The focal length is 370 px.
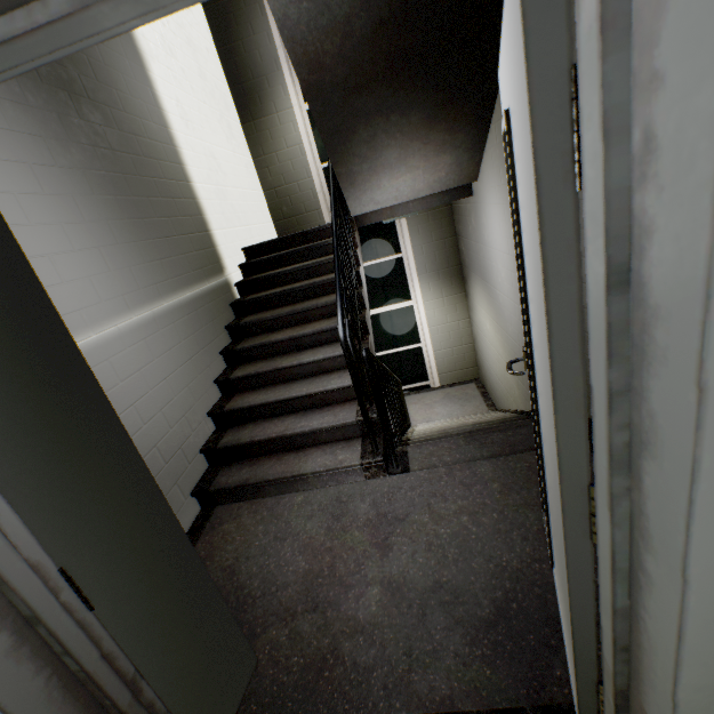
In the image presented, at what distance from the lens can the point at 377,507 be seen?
2.39m

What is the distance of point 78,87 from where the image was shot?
258 centimetres

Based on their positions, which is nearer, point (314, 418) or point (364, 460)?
point (364, 460)

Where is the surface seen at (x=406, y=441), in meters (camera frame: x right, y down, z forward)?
(0.48, 0.82, 3.56)

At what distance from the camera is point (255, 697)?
5.19 feet

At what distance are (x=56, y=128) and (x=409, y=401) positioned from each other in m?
6.02

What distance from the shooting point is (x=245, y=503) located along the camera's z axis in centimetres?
279

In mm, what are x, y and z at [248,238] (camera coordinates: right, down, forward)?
(-1504, -1647, 5075)

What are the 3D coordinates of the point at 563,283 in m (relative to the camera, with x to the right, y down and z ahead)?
(0.37, -0.13, 0.65)

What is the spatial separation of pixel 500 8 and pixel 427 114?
0.84 meters

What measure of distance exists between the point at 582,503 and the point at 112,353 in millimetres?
2614

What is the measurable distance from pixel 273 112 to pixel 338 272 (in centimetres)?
454

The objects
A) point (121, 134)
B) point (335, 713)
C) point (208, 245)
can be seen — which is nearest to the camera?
point (335, 713)

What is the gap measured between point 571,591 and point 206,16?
24.8 feet

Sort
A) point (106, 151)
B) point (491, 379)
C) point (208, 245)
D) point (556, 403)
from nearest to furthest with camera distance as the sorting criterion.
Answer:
point (556, 403)
point (106, 151)
point (208, 245)
point (491, 379)

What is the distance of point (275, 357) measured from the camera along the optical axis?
3.61 m

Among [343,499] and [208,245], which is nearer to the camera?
[343,499]

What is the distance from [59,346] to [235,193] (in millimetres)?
4519

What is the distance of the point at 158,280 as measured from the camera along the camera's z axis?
2972 millimetres

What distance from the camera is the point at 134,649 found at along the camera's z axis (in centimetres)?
118

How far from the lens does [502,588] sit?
172cm

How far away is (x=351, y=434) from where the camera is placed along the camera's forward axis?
114 inches

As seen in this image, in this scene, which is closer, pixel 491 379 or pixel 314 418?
pixel 314 418
